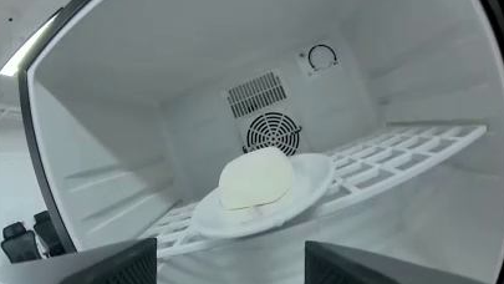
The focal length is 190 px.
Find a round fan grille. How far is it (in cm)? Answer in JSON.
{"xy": [273, 128], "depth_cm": 28.3}
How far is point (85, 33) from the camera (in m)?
0.112
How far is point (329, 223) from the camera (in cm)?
29.6
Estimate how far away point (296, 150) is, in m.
0.283
